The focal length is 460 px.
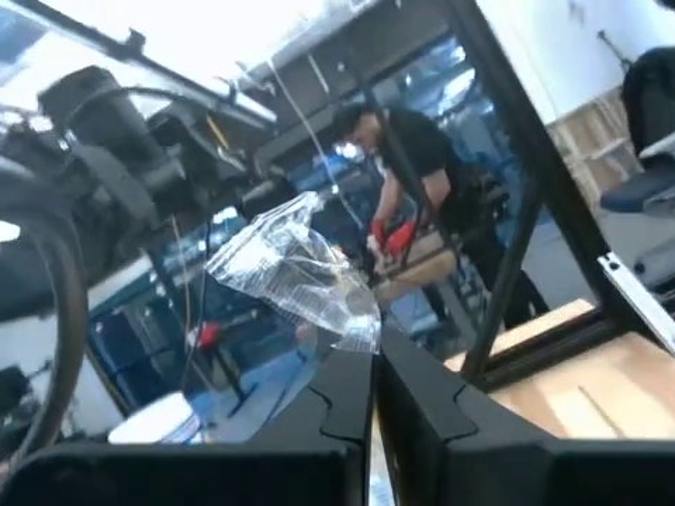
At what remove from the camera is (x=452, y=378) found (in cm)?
7.7

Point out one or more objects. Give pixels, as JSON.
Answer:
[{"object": "crinkled clear wrapper", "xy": [300, 276]}]

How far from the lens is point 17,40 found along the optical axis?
2.112m

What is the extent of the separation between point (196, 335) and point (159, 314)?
0.710m

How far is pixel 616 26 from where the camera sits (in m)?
4.136

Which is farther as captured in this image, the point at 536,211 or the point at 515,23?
the point at 515,23

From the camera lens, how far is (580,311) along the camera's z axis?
2.338 feet

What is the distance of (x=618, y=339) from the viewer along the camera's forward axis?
59.6 centimetres

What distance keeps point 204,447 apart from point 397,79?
4.333m

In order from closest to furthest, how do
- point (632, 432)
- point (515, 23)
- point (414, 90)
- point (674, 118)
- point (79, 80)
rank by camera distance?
point (79, 80), point (632, 432), point (674, 118), point (414, 90), point (515, 23)

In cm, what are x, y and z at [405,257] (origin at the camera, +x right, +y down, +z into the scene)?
(31.0, 2.3, 207.9)

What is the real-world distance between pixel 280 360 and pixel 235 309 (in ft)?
2.614

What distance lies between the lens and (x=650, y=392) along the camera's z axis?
0.466 metres

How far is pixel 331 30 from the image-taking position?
4.183 m

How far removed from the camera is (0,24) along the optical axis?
6.553ft

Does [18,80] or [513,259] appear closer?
[513,259]

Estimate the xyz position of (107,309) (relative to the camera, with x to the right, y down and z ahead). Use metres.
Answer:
(-2.561, 0.636, 5.018)
